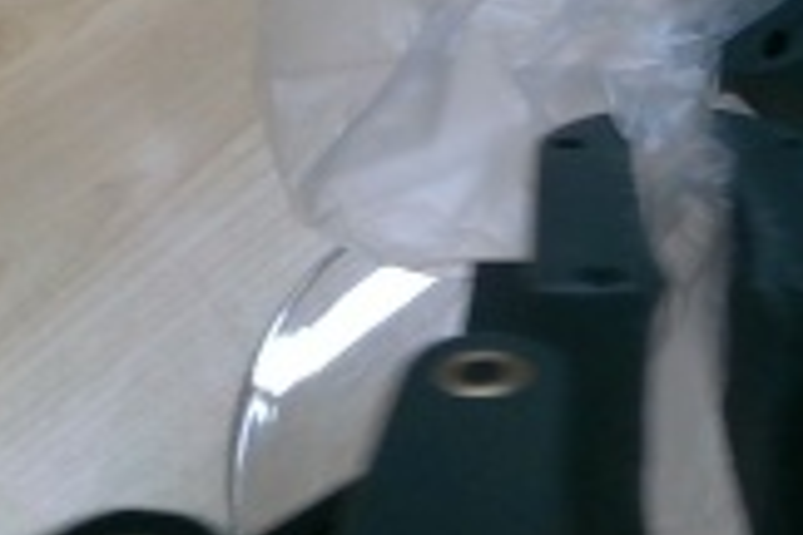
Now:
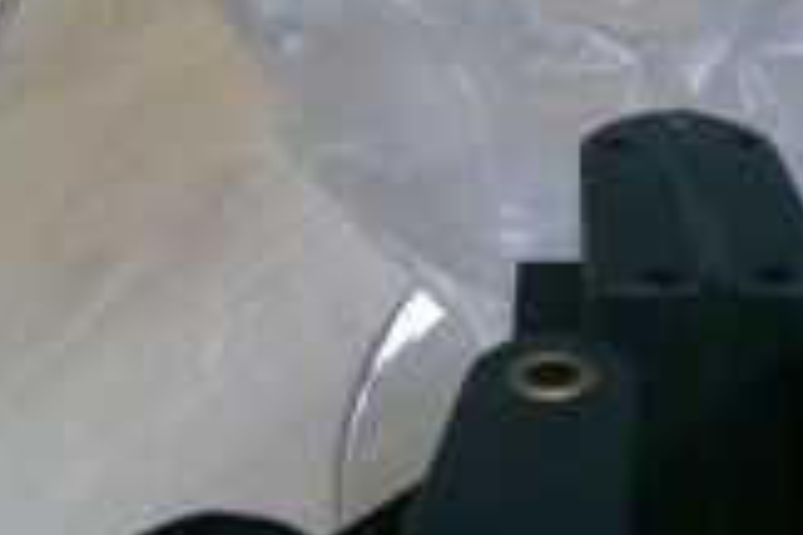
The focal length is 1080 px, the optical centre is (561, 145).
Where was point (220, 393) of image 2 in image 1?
[112, 398]
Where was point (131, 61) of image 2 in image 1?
[12, 82]
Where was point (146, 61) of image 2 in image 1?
[27, 81]
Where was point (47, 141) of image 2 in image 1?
out of view
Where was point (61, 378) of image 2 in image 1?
out of view
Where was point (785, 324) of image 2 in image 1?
on the gripper
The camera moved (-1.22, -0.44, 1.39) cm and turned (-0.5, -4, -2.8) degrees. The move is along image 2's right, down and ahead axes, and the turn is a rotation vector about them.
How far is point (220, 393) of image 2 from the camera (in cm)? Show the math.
Same point in image 1: (112, 398)
Lens distortion: small
Without the rotation = (112, 398) rotated by (0.5, 4, 2.8) degrees = (188, 362)
Disparity in x = 188 − 220 = -32 px
Pixels from centre = 188 − 561 = -373 px
Depth = (focal length × move right − pixels from centre × move ahead) ÷ disparity = (1080 × (-1.22) − (-373) × 1.39) ÷ (-32) = (-1317.6 − (-518.47)) ÷ (-32) = -799.13 ÷ (-32) = 25.0 cm
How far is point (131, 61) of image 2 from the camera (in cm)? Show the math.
Same point in image 1: (12, 82)
Lens distortion: small
Without the rotation = (12, 82) rotated by (0.5, 4, 2.8) degrees = (107, 51)
Disparity in x = 107 − 131 = -24 px
Pixels from centre = 107 − 561 = -454 px
Depth = (focal length × move right − pixels from centre × move ahead) ÷ disparity = (1080 × (-1.22) − (-454) × 1.39) ÷ (-24) = (-1317.6 − (-631.06)) ÷ (-24) = -686.54 ÷ (-24) = 28.6 cm
